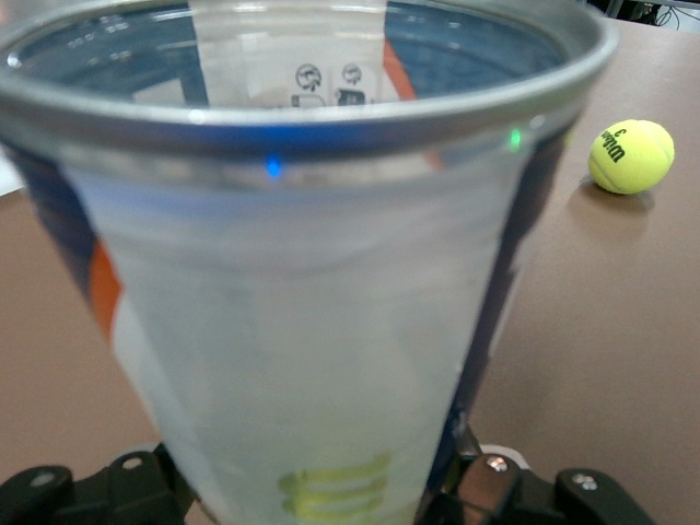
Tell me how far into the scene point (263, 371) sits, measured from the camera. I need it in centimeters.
8.3 centimeters
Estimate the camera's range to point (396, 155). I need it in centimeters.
9.3 centimeters
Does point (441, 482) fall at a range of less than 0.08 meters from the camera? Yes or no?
no
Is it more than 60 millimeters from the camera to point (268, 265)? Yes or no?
yes
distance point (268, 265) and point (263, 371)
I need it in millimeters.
22 millimeters
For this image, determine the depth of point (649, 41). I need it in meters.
0.812 meters
